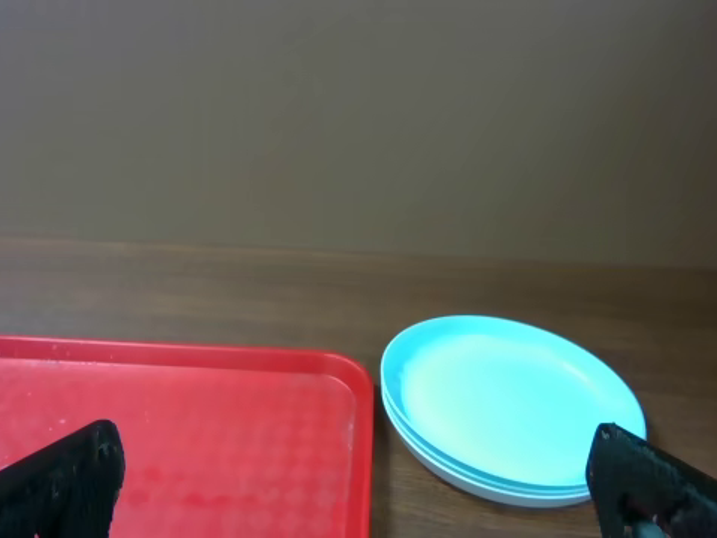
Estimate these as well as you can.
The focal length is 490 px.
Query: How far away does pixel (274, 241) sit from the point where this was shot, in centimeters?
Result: 62.8 centimeters
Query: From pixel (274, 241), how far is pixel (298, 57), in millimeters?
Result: 224 millimeters
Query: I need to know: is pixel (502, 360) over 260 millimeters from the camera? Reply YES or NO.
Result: YES
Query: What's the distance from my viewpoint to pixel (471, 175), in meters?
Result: 0.562 meters
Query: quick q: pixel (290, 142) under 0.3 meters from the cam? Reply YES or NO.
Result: NO
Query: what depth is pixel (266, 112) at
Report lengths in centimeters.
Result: 55.4 centimeters
